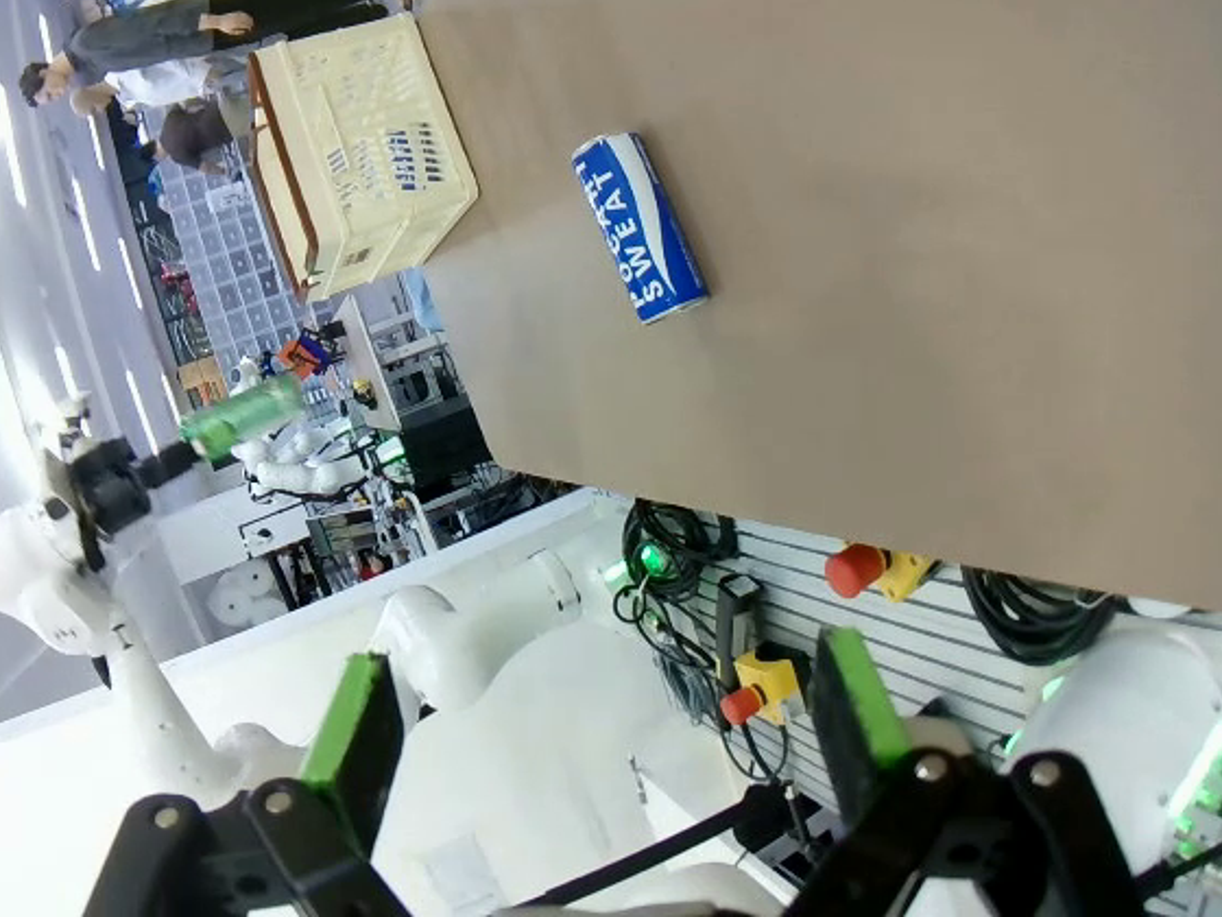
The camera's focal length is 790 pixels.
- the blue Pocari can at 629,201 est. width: 5.2 centimetres
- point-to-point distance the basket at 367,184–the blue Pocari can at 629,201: 39.2 centimetres
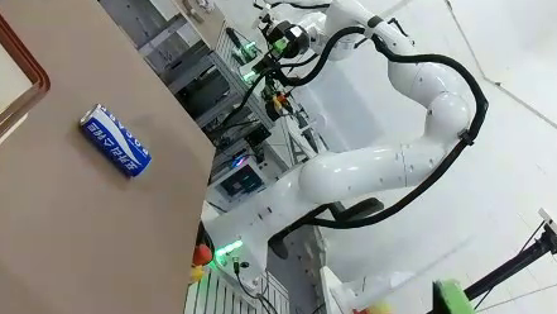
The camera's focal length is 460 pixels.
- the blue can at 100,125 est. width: 5.8 centimetres
